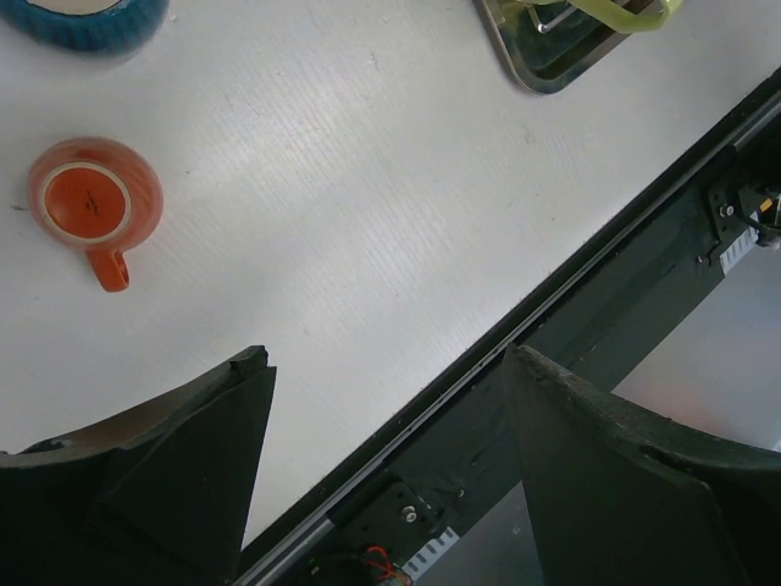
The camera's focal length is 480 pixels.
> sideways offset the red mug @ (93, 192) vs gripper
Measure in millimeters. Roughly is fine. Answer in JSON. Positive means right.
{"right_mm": -141}
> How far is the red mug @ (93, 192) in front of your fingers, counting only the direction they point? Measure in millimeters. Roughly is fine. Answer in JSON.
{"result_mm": 100}
